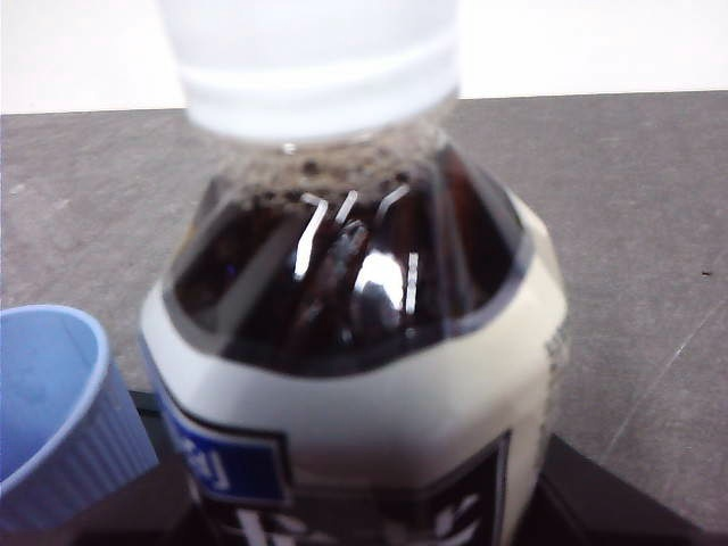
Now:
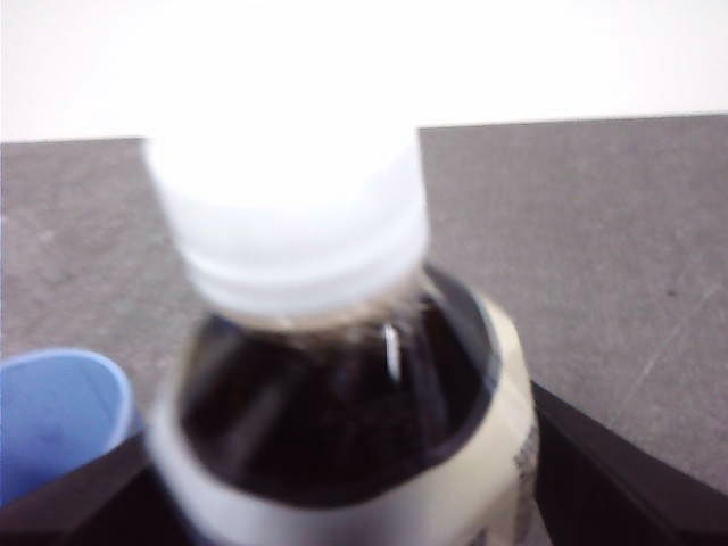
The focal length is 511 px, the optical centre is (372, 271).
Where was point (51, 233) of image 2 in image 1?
[66, 202]
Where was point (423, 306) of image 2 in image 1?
moved
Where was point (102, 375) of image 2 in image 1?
[83, 331]
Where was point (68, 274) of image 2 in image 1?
[80, 241]
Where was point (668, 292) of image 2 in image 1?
[703, 273]
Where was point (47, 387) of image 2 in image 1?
[28, 343]
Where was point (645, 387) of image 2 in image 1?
[675, 371]
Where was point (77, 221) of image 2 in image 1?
[92, 190]
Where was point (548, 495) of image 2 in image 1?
on the gripper
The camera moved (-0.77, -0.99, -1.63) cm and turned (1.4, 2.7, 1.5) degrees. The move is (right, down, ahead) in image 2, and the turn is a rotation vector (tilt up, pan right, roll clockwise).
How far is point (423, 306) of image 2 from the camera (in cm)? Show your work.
Match in image 1: it moved, so can't triangulate
Depth by eye ~ 7.1 cm
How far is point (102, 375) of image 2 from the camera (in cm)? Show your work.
Match in image 1: (83, 331)
Lens distortion: small
Without the rotation = (83, 331) rotated by (-1.4, -2.7, -1.5) degrees = (51, 354)
Parallax in x = 51 - 102 = -51 px
Pixels from centre = 51 - 372 = -321 px
Depth = (focal length * move right - pixels from centre * move ahead) / parallax = (511 * (-0.77) - (-321) * (-1.63)) / (-51) = (-393.47 - 523.23) / (-51) = -916.7 / (-51) = 18.0 cm
